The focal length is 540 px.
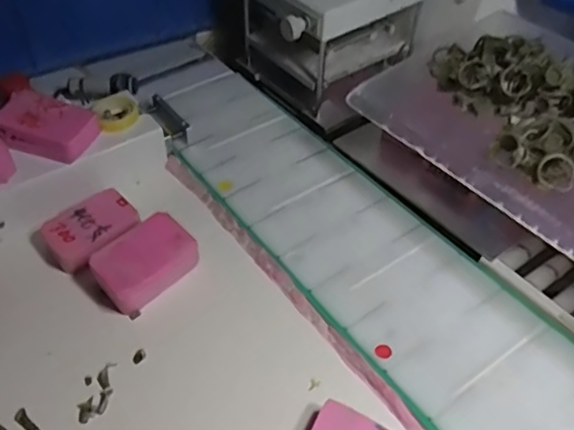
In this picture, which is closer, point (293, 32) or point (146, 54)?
point (293, 32)

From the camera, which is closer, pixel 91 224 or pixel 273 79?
pixel 91 224

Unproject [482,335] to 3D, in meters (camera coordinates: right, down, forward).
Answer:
(0.128, 0.080, 0.373)

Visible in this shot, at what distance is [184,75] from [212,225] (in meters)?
0.231

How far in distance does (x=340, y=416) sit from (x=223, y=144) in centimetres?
27.1

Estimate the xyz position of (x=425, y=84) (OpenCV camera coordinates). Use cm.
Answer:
(10.1, -9.7, 42.2)

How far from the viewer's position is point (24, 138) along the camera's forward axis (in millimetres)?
422

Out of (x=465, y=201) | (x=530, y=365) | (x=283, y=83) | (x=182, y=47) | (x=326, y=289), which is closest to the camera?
(x=530, y=365)

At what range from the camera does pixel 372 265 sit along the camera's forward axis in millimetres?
410

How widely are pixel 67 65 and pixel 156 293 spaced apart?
341 millimetres

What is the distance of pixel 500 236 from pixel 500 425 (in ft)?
0.521

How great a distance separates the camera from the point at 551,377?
35.2 centimetres

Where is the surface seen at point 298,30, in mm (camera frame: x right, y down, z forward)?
(8, -158, 477)

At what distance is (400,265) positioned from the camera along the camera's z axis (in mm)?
411

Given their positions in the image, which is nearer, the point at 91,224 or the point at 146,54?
the point at 91,224

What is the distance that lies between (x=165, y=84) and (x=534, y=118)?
0.366 m

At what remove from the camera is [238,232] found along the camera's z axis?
0.436m

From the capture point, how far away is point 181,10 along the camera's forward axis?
633 millimetres

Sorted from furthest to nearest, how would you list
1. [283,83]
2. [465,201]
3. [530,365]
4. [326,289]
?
[283,83]
[465,201]
[326,289]
[530,365]

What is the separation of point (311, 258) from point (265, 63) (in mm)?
275

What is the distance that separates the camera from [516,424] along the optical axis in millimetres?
331

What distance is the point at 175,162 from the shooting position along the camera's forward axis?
48.9 centimetres

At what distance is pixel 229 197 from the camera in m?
0.453
